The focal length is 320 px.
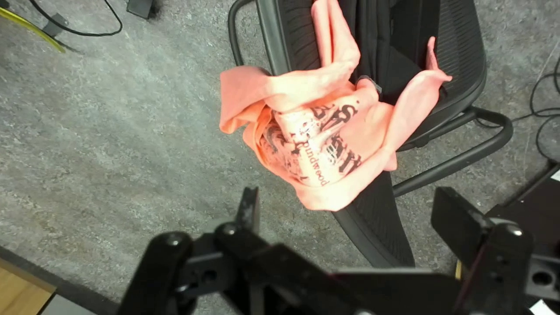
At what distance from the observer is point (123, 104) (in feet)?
4.122

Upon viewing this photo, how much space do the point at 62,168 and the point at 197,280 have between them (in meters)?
1.470

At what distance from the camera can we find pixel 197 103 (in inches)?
50.54

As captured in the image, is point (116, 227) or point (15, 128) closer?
point (15, 128)

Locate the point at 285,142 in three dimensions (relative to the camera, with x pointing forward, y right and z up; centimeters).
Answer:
(34.2, 0.5, 1.6)

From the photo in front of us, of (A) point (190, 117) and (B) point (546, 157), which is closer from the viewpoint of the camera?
(A) point (190, 117)

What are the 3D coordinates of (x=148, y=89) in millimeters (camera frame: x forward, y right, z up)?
(1249, -514, 266)

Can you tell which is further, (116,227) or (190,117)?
(116,227)

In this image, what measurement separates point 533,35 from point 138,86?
1.637m

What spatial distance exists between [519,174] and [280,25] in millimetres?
1727

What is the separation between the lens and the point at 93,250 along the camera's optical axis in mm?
1436

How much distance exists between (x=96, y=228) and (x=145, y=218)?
8.43 inches

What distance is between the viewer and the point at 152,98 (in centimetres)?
126.2

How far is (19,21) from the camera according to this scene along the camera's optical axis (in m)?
1.023

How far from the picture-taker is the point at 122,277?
4.915ft

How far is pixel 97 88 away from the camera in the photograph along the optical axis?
1.227 m

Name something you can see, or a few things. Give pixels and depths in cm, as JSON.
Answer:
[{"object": "sweatshirt", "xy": [326, 141], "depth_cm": 34.0}]

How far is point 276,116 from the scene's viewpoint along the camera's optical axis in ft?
1.079
